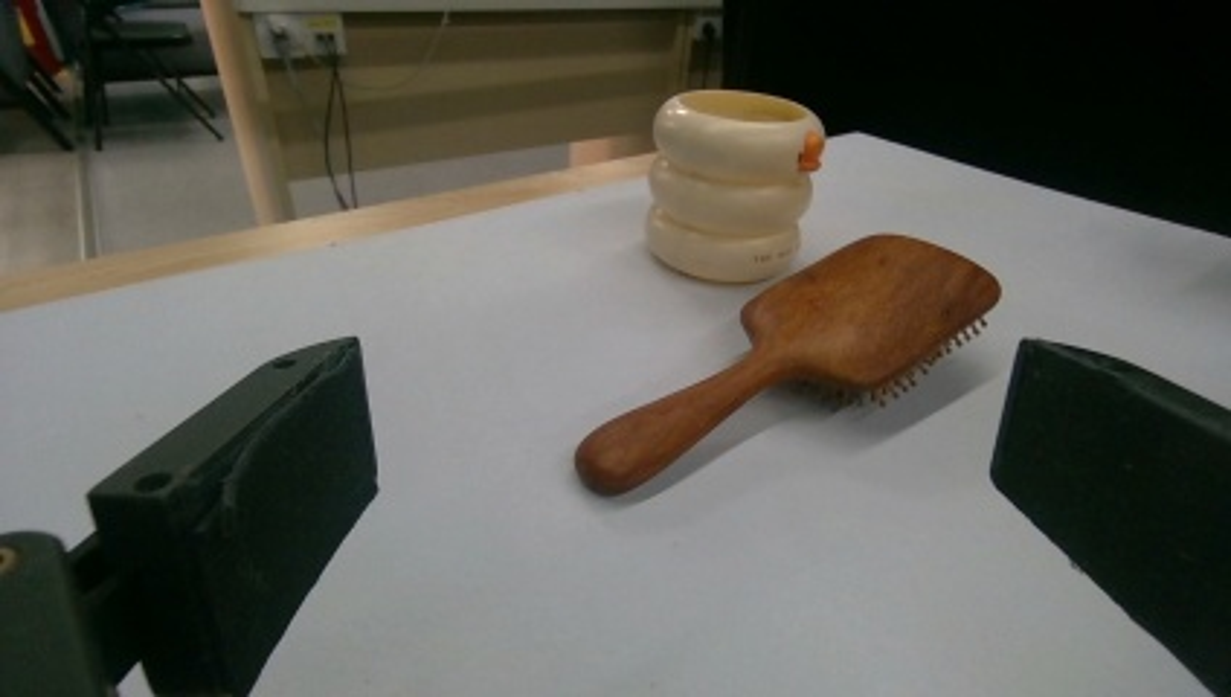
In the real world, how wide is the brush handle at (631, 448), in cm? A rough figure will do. About 2 centimeters
